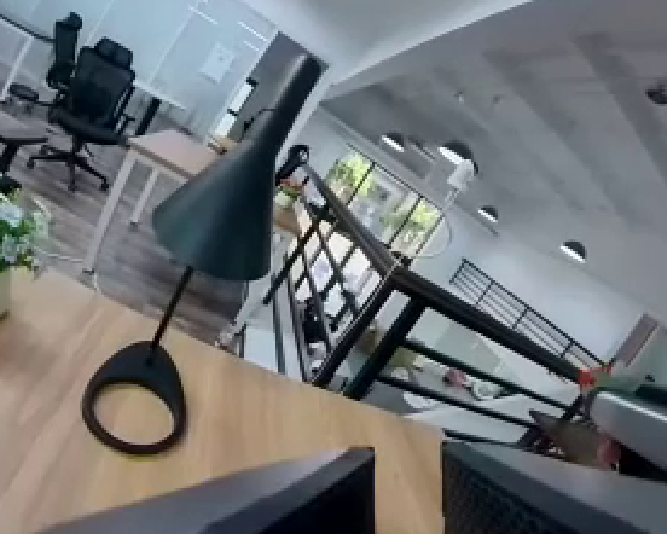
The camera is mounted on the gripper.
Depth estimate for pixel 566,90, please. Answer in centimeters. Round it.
Estimated at 323 centimeters.
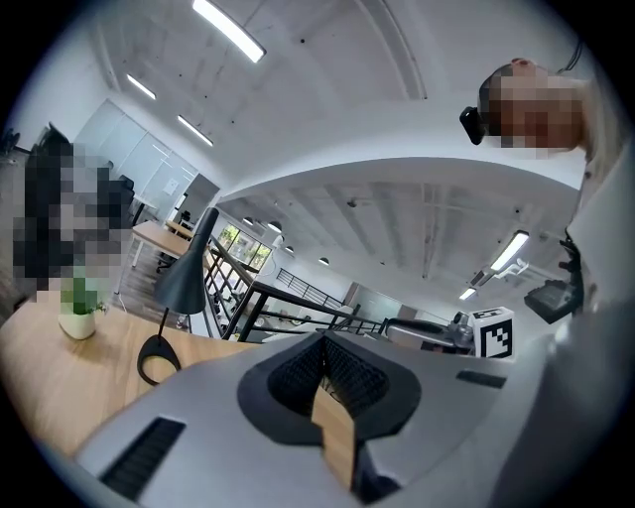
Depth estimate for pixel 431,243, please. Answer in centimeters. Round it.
Estimated at 321 centimeters.
